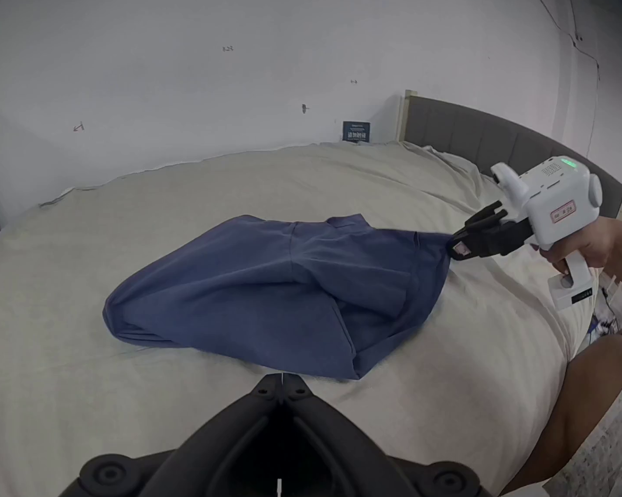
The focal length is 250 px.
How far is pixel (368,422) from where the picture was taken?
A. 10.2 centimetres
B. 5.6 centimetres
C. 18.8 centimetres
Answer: C.
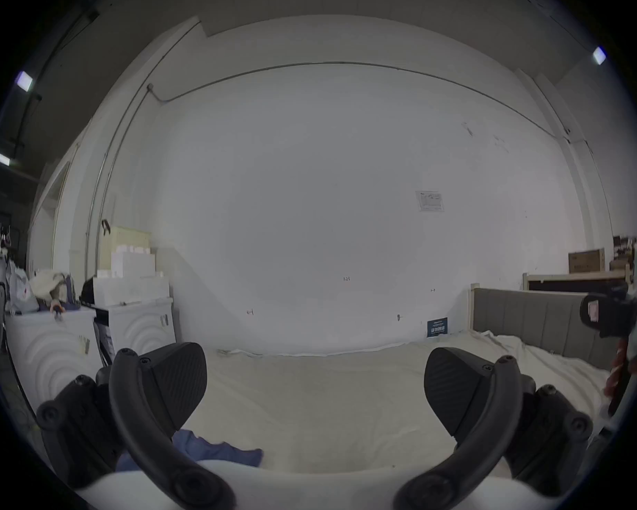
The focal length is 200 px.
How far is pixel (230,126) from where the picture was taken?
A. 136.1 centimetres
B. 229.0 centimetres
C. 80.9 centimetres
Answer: A.
